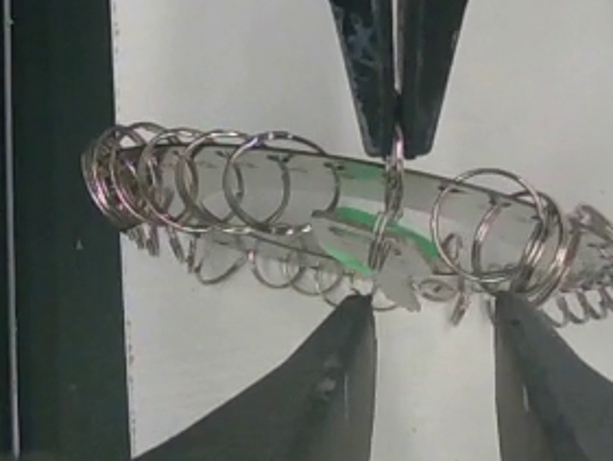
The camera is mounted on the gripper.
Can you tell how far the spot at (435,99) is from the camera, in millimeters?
143 mm
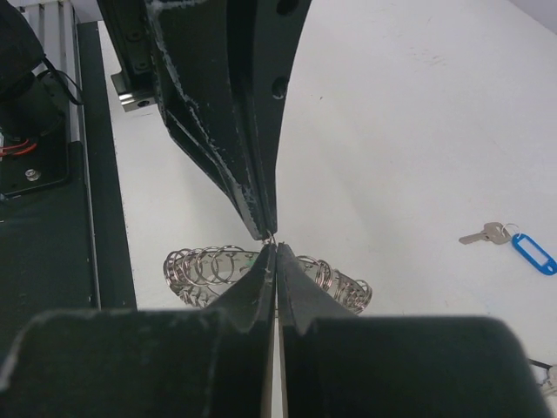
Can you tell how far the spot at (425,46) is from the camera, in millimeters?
527 mm
